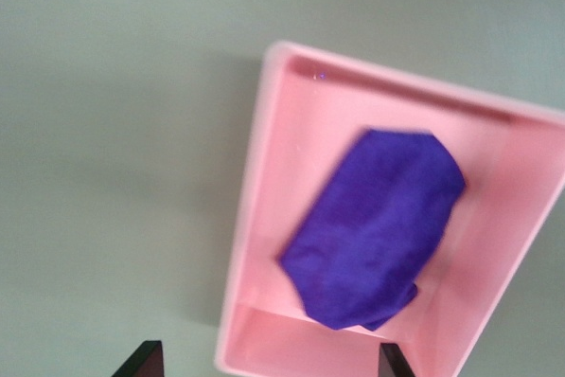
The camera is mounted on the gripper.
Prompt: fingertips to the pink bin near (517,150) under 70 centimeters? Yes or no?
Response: yes

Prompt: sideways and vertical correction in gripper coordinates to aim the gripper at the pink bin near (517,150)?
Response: right: 22.2 centimeters; up: 10.2 centimeters

